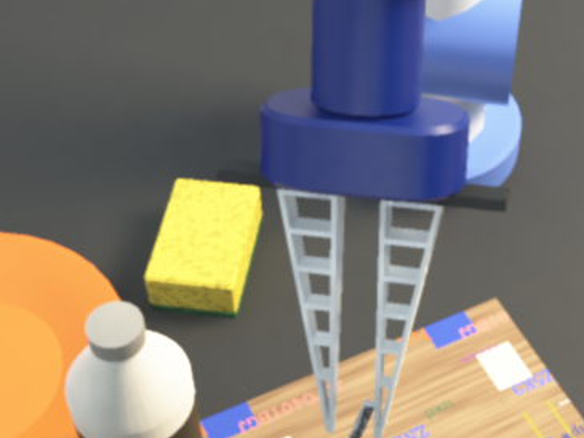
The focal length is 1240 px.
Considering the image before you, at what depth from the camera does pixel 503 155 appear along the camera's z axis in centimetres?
92.1

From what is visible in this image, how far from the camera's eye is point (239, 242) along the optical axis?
34.30 inches

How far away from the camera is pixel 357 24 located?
50.6 centimetres

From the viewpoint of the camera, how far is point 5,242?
89.9 centimetres

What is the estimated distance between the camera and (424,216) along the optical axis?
92.8cm

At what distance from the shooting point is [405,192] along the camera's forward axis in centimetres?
52.2

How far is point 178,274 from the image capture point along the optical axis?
33.65 inches

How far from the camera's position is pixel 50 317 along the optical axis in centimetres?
87.4
